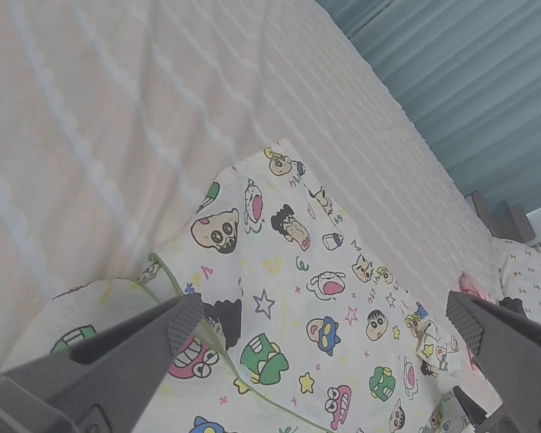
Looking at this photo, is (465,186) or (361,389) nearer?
(361,389)

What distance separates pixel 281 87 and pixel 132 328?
0.457 m

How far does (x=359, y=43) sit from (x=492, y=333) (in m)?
1.428

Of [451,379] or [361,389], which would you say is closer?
[361,389]

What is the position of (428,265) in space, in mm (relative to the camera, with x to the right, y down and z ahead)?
(351, 124, 541)

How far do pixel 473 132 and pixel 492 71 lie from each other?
359 mm

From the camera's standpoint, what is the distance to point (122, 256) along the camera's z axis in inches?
8.00

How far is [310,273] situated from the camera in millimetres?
317

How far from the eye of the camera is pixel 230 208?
0.266 metres

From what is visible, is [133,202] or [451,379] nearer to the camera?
[133,202]

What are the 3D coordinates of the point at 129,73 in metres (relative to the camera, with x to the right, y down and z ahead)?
(-0.165, -0.150, 0.257)

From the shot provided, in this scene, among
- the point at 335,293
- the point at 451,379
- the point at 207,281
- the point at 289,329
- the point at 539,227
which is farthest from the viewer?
the point at 539,227

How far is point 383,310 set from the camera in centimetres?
37.3

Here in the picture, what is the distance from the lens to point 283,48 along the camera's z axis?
1.703ft

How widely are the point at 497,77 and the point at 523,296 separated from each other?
1.097 metres

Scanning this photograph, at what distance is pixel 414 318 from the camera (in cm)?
41.1

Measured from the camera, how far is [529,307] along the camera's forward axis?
825mm

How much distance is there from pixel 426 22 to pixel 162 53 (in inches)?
49.83

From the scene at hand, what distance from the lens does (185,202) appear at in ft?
0.843

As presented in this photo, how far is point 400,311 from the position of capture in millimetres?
400

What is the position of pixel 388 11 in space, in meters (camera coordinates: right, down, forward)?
(0.534, -0.969, 0.934)

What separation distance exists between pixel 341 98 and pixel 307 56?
0.142 m

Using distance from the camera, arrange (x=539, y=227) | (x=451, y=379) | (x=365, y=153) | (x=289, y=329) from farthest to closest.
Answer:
(x=539, y=227), (x=365, y=153), (x=451, y=379), (x=289, y=329)
